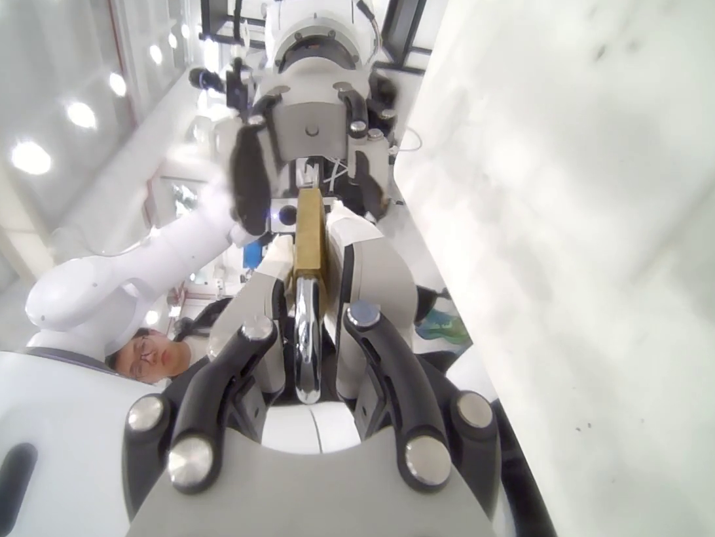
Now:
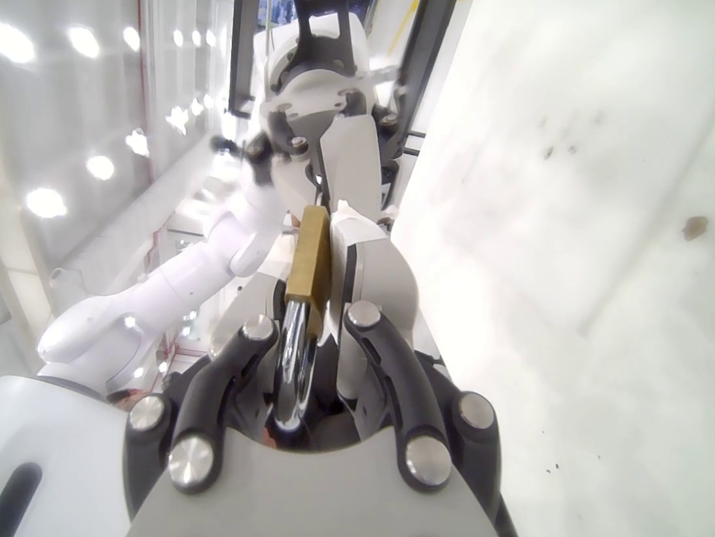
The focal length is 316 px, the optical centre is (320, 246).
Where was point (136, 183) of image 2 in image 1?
[120, 129]
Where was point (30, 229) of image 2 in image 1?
[20, 187]
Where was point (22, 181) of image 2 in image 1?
[3, 139]
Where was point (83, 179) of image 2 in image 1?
[66, 131]
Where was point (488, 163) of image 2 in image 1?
[516, 73]
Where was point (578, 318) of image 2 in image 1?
[630, 262]
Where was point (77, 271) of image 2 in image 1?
[77, 227]
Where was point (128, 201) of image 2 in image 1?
[116, 150]
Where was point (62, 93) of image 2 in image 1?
[27, 36]
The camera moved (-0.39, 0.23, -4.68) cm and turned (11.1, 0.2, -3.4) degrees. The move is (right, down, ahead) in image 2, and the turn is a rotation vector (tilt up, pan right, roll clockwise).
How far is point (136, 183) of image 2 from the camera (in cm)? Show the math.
In image 1: (120, 129)
Lens distortion: small
With the camera's turn undone = (120, 129) rotated by (-11.1, -0.2, 3.4) degrees = (134, 184)
Shift in x = 134 - 136 = -2 px, too small to triangulate
Estimated depth ~ 497.6 cm
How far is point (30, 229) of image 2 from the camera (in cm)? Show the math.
In image 1: (20, 187)
Lens distortion: too large to triangulate
Estimated depth ~ 321.6 cm
